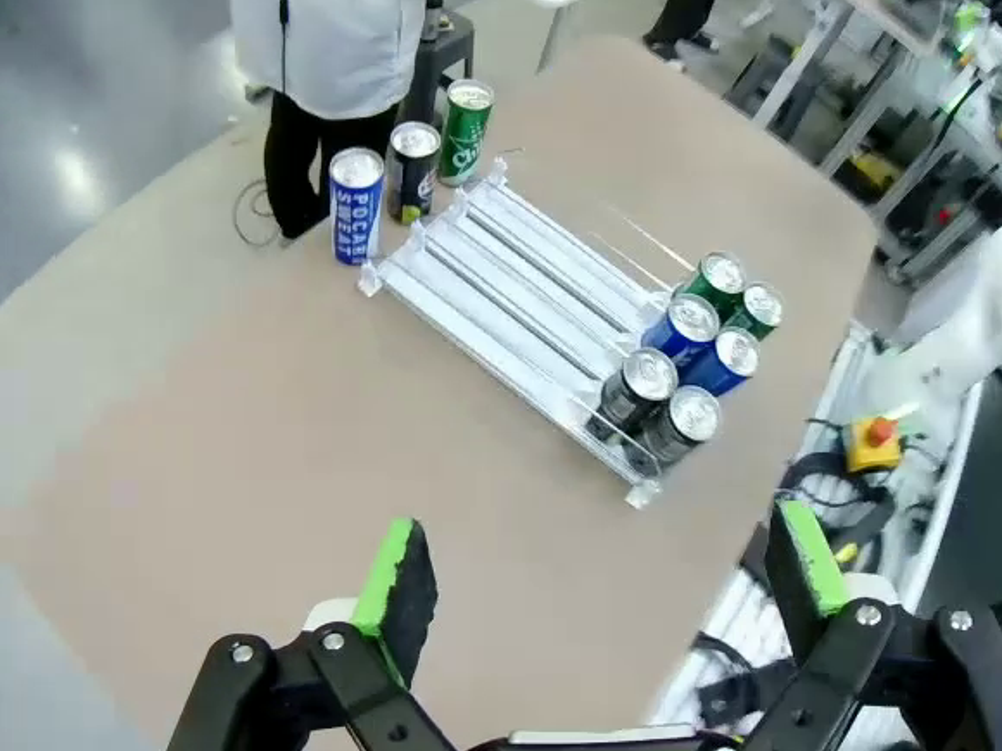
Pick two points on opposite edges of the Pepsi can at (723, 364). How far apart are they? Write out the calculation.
True size ≈ 4.5 cm
Edge pixels: (706, 349), (742, 381)
Size in pixels = √((742 - 706)² + (381 - 349)²) = 48 px
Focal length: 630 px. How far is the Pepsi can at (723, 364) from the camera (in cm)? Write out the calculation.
Depth = focal length · true size / size in pixels = 630 · 4.5 / 48 = 59.1 cm
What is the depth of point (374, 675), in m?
0.09
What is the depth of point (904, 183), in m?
1.92
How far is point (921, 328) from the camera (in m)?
2.08
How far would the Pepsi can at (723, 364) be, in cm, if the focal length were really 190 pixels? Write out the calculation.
Depth = focal length · true size / size in pixels = 190 · 4.5 / 48 = 17.8 cm
